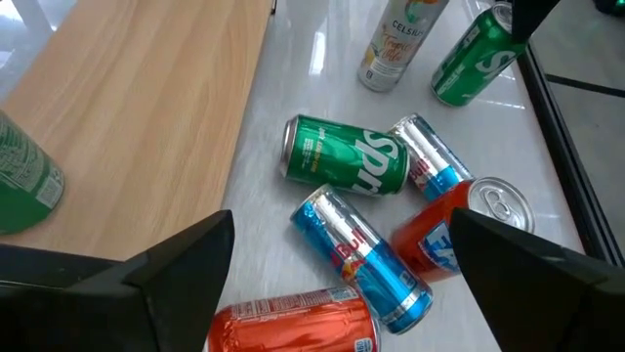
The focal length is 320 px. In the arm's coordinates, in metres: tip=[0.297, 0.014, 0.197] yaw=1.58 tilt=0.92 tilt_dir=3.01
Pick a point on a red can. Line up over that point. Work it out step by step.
Red can: at (319, 321)
Spot straight below the gripper: (287, 303)
Offset right in the image ~ 0.023 m
Offset up in the image ~ -0.013 m
Image right, in the arm's axes = (cos(yaw), sin(yaw)) = (cos(1.58), sin(1.58)) = (-0.009, 1.000)
Image up, in the arm's axes = (-sin(yaw), cos(yaw)) = (-1.000, -0.009)
Move = offset right * image right + offset up * image up = 0.023 * (-0.009, 1.000) + (-0.013) * (-1.000, -0.009) = (0.013, 0.023) m
Goal = tip + move = (0.297, 0.014) + (0.013, 0.023) = (0.310, 0.037) m
Length of the move = sqrt(0.013**2 + 0.023**2) = 0.026 m
Lined up to begin with (within 0.02 m)? 0.026 >= 0.02, so no
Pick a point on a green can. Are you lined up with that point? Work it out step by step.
Green can: at (348, 156)
Spot straight below the gripper: (287, 303)
Offset right in the image ~ 0.049 m
Offset up in the image ~ 0.126 m
Image right, in the arm's axes = (cos(yaw), sin(yaw)) = (cos(1.58), sin(1.58)) = (-0.009, 1.000)
Image up, in the arm's axes = (-sin(yaw), cos(yaw)) = (-1.000, -0.009)
Move = offset right * image right + offset up * image up = 0.049 * (-0.009, 1.000) + 0.126 * (-1.000, -0.009) = (-0.126, 0.048) m
Goal = tip + move = (0.297, 0.014) + (-0.126, 0.048) = (0.171, 0.062) m
Length of the move = sqrt((-0.126)**2 + 0.048**2) = 0.135 m
Lined up (within 0.02 m)? 0.135 >= 0.02, so no
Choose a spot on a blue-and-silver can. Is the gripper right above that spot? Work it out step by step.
Blue-and-silver can: at (339, 234)
Spot straight below the gripper: (287, 303)
Offset right in the image ~ 0.043 m
Offset up in the image ~ 0.057 m
Image right, in the arm's axes = (cos(yaw), sin(yaw)) = (cos(1.58), sin(1.58)) = (-0.009, 1.000)
Image up, in the arm's axes = (-sin(yaw), cos(yaw)) = (-1.000, -0.009)
Move = offset right * image right + offset up * image up = 0.043 * (-0.009, 1.000) + 0.057 * (-1.000, -0.009) = (-0.057, 0.042) m
Goal = tip + move = (0.297, 0.014) + (-0.057, 0.042) = (0.240, 0.056) m
Length of the move = sqrt((-0.057)**2 + 0.042**2) = 0.071 m
Lined up (within 0.02 m)? 0.071 >= 0.02, so no
